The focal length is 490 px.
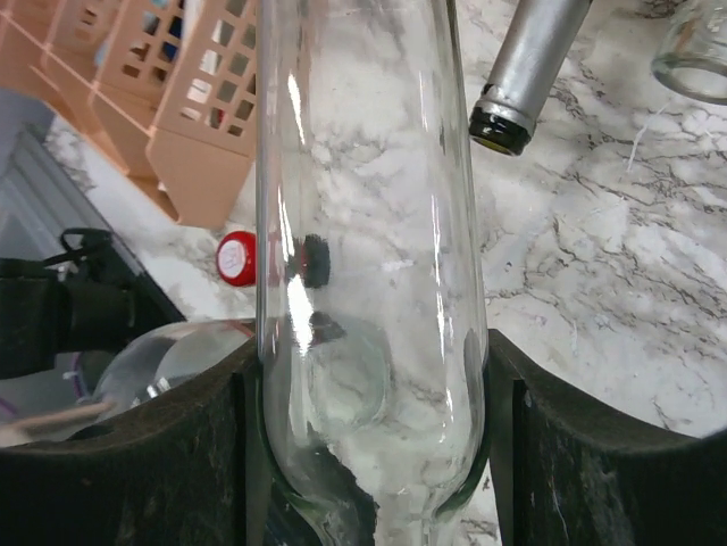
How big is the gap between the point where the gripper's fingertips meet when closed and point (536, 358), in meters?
0.165

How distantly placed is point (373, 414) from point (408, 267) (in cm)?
3.4

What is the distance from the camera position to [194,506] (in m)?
0.079

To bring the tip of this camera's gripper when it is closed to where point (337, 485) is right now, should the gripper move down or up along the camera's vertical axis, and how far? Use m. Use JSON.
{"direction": "down", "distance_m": 0.026}

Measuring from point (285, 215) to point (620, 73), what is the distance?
9.29 inches

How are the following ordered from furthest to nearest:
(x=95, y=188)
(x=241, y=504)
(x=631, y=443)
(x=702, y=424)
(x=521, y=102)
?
(x=95, y=188) → (x=702, y=424) → (x=521, y=102) → (x=241, y=504) → (x=631, y=443)

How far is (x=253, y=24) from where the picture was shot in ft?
1.115

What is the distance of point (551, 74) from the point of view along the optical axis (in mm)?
203

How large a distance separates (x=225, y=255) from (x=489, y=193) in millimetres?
167

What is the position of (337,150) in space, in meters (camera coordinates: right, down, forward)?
(-0.006, -0.029, 0.119)

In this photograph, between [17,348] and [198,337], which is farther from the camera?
[17,348]

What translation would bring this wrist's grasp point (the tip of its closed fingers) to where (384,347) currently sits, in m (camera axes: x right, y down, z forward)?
(-0.002, -0.003, -0.037)

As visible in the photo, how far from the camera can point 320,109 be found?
121mm

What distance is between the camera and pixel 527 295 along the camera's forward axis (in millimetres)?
285

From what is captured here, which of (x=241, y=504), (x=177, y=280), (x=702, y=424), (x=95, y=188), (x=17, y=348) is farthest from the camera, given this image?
(x=95, y=188)

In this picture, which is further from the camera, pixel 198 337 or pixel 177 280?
pixel 177 280

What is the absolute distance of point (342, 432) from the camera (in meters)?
0.108

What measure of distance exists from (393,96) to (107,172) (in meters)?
0.481

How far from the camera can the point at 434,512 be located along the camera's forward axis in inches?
4.25

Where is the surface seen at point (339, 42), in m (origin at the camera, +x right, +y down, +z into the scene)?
(-0.006, -0.057, 0.123)

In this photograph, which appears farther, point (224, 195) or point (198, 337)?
point (224, 195)

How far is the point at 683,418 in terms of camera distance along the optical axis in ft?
0.784

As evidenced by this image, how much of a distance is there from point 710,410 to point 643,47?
19.5 cm

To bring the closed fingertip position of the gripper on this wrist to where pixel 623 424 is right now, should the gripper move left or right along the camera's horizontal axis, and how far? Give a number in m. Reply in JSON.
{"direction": "right", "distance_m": 0.033}

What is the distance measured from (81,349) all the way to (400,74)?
0.420 metres

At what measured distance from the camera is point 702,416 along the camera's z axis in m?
0.235

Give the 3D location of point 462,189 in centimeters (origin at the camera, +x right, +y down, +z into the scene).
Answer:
(2.5, -2.1, 12.4)
